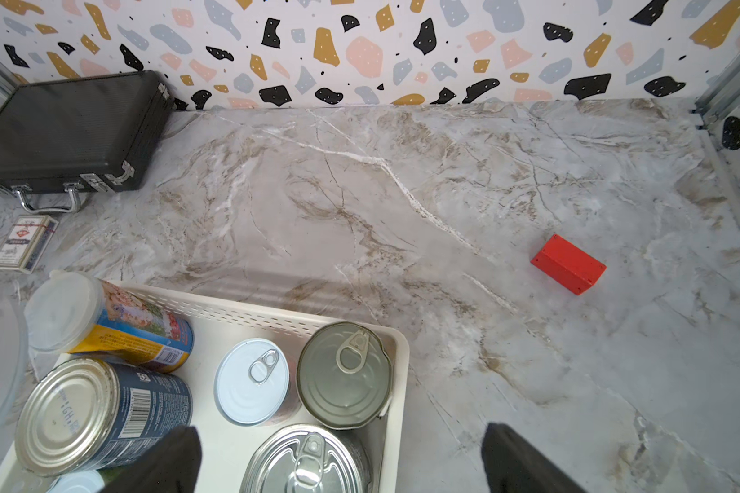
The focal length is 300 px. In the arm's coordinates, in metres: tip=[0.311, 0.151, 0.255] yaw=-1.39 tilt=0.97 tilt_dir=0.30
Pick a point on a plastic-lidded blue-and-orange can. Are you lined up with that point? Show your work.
Plastic-lidded blue-and-orange can: at (105, 321)
Going straight down, the gripper lands at: (381, 442)
Offset right in the picture ≈ -0.227 m
Offset up in the picture ≈ 0.082 m
Picture right, in the arm's axes = (cos(yaw), sin(yaw)) = (cos(-1.39), sin(-1.39)) = (0.180, -0.984)
Picture up, in the arm's axes = (-sin(yaw), cos(yaw)) = (0.984, 0.180)
Move = offset right × picture right + offset up × picture up = -0.227 × (0.180, -0.984) + 0.082 × (0.984, 0.180) = (0.040, 0.238) m
New position = tip + move = (0.311, 0.151) + (0.040, 0.238) = (0.351, 0.389) m
Length of the move = √(0.040² + 0.238²) = 0.241 m
Lined up (within 0.02 m)? 0.241 ≥ 0.02, so no
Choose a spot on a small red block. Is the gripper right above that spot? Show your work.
Small red block: at (569, 264)
Going straight down, the gripper lands at: (381, 442)
Offset right in the picture ≈ 0.207 m
Offset up in the picture ≈ 0.157 m
Picture right, in the arm's axes = (cos(yaw), sin(yaw)) = (cos(-1.39), sin(-1.39)) = (0.180, -0.984)
Picture up, in the arm's axes = (-sin(yaw), cos(yaw)) = (0.984, 0.180)
Move = offset right × picture right + offset up × picture up = 0.207 × (0.180, -0.984) + 0.157 × (0.984, 0.180) = (0.192, -0.175) m
New position = tip + move = (0.311, 0.151) + (0.192, -0.175) = (0.503, -0.024) m
Length of the move = √(0.192² + (-0.175)²) = 0.260 m
Lined up (within 0.02 m)? 0.260 ≥ 0.02, so no
